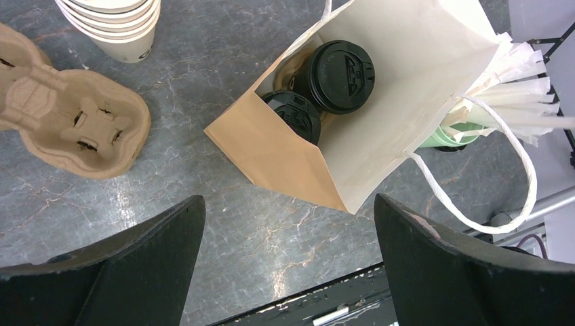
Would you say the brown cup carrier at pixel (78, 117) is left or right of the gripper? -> Left.
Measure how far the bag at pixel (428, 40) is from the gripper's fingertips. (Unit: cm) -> 24.9 centimeters.
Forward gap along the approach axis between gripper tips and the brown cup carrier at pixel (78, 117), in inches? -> 7.0 inches.
